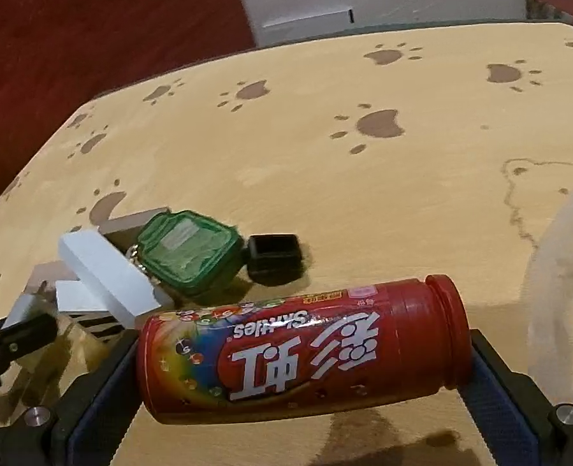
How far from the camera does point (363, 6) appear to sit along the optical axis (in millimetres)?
1452

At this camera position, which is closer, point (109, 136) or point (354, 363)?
point (354, 363)

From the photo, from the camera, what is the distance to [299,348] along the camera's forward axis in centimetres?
9.5

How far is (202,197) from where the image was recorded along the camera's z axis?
11.61 inches

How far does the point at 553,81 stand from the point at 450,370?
0.325m

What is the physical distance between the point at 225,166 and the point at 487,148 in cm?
20.2

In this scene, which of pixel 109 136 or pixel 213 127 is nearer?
pixel 213 127

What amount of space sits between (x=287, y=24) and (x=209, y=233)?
64.79 inches

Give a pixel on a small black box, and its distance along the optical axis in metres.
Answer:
[275,256], 0.202 metres

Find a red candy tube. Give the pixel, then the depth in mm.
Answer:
(304, 349), 95 mm

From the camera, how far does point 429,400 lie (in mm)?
149

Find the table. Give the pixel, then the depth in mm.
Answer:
[368,189], 249 mm

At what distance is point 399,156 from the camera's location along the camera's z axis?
0.264 meters

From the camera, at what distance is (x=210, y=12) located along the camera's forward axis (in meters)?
1.196

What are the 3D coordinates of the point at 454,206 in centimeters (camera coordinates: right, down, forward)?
(10.0, -1.5, 21.9)

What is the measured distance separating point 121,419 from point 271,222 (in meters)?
0.179

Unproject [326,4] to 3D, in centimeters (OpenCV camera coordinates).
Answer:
(16.3, -97.5, 147.9)

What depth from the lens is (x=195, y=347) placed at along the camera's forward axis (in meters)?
0.097

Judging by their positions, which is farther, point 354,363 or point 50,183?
point 50,183

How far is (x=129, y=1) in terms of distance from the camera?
77.7cm
